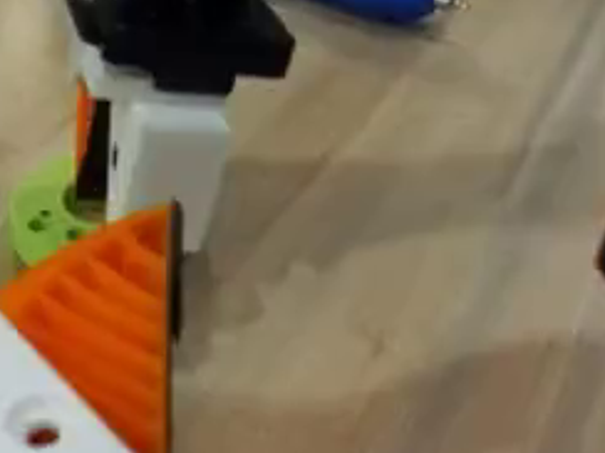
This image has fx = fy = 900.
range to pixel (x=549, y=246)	18.3 in
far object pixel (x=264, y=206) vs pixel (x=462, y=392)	pixel (x=264, y=206)
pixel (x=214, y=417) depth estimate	14.0 in
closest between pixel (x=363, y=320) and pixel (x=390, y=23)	pixel (x=363, y=320)
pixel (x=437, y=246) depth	17.9 in
